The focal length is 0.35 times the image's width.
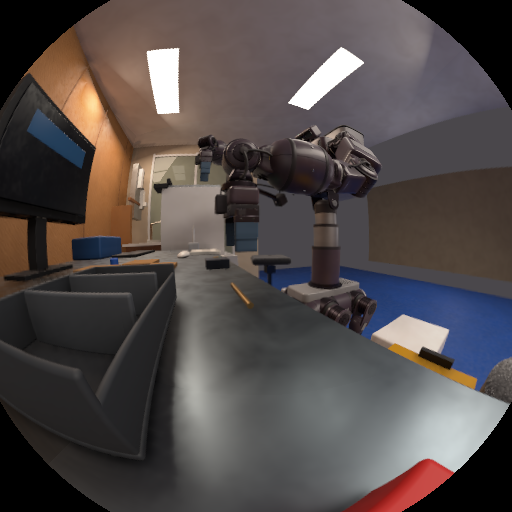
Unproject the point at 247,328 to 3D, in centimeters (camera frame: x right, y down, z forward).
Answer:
(-0.7, 5.9, 13.5)

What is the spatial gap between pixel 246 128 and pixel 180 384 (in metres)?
3.653

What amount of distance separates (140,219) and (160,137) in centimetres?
171.2

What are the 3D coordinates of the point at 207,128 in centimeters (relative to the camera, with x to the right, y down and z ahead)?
(-90.8, -238.7, 264.0)

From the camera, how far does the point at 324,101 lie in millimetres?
1824

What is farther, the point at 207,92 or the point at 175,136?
the point at 175,136

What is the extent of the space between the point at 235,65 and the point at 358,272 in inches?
193.90

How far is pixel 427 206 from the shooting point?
142.23 inches

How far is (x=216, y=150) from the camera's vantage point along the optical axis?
0.737m

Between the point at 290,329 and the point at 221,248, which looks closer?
the point at 290,329

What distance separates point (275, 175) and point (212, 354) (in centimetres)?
32.0

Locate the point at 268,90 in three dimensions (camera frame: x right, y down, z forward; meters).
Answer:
(0.175, -2.319, 1.716)

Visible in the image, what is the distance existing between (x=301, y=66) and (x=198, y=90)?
140.3cm

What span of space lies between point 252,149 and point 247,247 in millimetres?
181

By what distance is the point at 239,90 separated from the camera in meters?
1.707

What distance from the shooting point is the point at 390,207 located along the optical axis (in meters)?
5.075

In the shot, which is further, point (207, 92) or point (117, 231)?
point (117, 231)

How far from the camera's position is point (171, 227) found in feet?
4.681

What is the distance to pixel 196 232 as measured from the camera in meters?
1.504

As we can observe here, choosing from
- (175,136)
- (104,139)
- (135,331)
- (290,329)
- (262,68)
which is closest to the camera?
(135,331)

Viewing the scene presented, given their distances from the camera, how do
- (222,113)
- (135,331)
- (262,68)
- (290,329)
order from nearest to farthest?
1. (135,331)
2. (290,329)
3. (262,68)
4. (222,113)

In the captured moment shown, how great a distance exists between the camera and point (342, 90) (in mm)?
1490

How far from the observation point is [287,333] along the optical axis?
125mm
